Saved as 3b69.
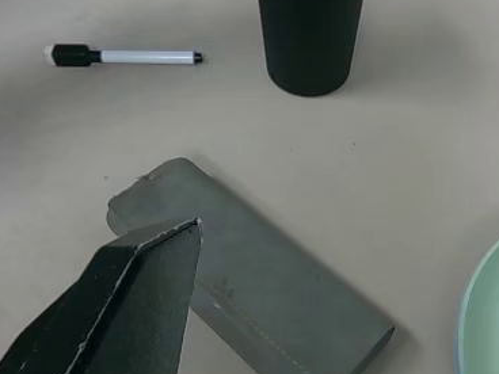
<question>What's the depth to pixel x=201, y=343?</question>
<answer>about 25.6 centimeters</answer>
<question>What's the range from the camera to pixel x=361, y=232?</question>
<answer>about 29.0 centimeters</answer>
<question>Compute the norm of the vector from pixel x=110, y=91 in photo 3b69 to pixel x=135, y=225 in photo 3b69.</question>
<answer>about 12.0 centimeters</answer>
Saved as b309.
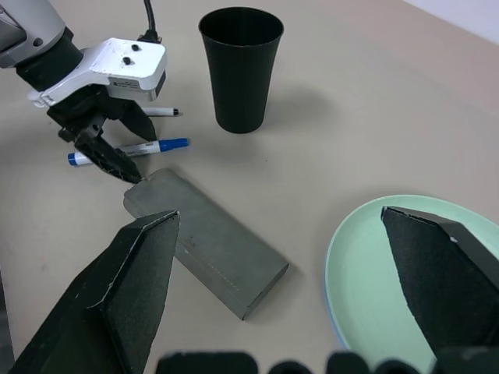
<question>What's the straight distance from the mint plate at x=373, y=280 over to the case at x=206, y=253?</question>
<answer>about 14.0 centimeters</answer>
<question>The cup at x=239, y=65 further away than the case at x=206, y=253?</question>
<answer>yes</answer>
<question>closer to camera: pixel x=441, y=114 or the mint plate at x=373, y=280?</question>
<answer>the mint plate at x=373, y=280</answer>
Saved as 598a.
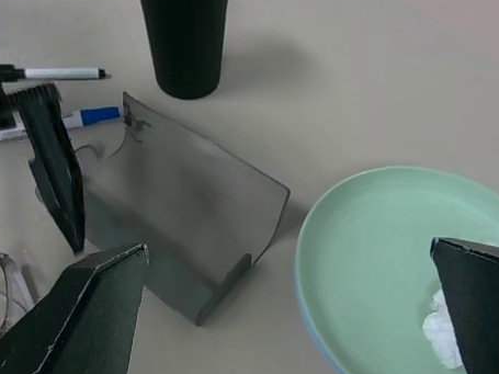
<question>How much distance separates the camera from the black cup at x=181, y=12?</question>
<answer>about 30.3 centimeters</answer>
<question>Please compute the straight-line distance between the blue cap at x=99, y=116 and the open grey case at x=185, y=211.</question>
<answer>about 11.1 centimeters</answer>
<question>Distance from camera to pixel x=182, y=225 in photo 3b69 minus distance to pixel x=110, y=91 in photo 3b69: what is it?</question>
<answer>about -25.9 centimeters</answer>
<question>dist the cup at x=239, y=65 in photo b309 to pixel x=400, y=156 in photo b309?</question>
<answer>about 20.7 centimeters</answer>
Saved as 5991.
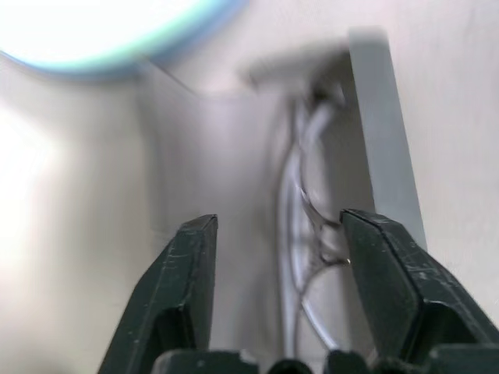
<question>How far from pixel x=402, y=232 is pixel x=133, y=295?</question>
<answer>about 6.5 centimeters</answer>
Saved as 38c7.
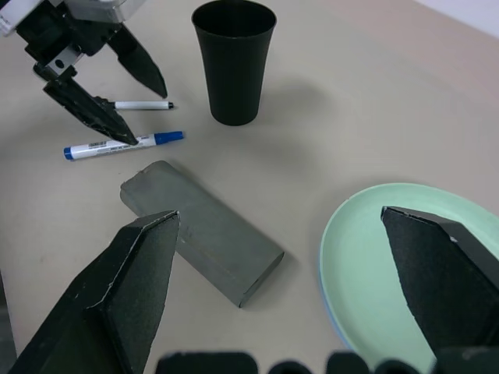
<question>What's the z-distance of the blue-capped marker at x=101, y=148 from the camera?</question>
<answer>about 31.8 centimeters</answer>
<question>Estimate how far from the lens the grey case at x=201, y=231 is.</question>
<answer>about 25.6 centimeters</answer>
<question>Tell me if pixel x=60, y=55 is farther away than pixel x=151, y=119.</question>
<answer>no</answer>
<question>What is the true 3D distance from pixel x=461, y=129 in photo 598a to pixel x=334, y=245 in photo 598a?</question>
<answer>about 17.6 centimeters</answer>
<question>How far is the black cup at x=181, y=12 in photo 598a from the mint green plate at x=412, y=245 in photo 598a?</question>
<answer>about 22.5 centimeters</answer>
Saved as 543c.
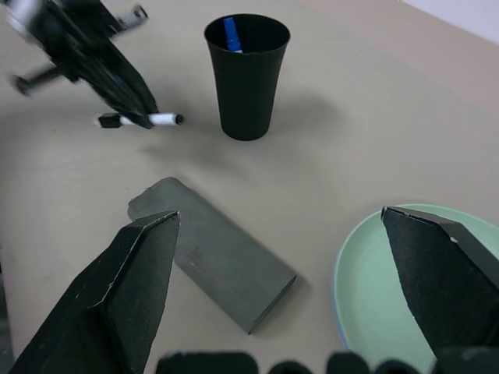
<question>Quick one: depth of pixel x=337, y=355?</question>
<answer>about 5.1 centimeters</answer>
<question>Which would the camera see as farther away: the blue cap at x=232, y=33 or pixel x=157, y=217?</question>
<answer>the blue cap at x=232, y=33</answer>
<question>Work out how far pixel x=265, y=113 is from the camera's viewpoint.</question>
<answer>about 33.7 centimeters</answer>
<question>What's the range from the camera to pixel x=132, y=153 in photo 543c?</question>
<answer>about 33.4 centimeters</answer>
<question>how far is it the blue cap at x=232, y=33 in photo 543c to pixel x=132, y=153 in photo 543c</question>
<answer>about 16.1 centimeters</answer>
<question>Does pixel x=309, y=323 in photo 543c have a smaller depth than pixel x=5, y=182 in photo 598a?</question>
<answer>yes</answer>
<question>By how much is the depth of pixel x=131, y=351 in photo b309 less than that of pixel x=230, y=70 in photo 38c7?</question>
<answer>23.1 centimeters</answer>
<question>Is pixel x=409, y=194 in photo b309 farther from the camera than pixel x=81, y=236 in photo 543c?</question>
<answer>yes</answer>
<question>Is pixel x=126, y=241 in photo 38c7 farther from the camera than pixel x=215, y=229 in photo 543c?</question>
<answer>no</answer>
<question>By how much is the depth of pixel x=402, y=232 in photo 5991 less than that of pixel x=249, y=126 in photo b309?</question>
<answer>27.8 centimeters</answer>
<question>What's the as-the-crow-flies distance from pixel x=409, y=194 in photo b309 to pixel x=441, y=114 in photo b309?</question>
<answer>about 14.9 centimeters</answer>
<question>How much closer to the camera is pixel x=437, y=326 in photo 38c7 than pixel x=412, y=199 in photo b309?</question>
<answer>21.0 centimeters</answer>
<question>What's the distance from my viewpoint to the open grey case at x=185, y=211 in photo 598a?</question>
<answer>about 29.3 centimeters</answer>
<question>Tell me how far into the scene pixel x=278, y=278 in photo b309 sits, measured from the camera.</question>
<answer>about 24.8 centimeters</answer>
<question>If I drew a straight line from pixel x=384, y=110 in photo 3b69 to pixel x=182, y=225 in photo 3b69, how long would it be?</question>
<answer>about 27.1 centimeters</answer>
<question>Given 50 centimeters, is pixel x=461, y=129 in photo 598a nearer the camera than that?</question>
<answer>yes</answer>
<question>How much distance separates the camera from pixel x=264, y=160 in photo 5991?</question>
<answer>about 13.5 centimeters</answer>
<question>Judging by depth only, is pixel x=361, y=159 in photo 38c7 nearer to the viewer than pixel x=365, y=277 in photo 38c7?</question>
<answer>no</answer>
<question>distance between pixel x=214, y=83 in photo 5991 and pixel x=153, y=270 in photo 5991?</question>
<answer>about 9.7 centimeters</answer>
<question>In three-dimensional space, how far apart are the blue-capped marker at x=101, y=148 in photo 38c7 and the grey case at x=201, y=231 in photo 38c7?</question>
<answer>about 15.0 centimeters</answer>
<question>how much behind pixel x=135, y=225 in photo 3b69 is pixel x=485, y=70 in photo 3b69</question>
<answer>about 8.4 centimeters</answer>
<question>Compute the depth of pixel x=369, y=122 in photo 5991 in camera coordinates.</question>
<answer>about 10.8 centimeters</answer>
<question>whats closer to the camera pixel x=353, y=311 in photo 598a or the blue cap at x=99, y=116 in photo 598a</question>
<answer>pixel x=353, y=311 in photo 598a</answer>
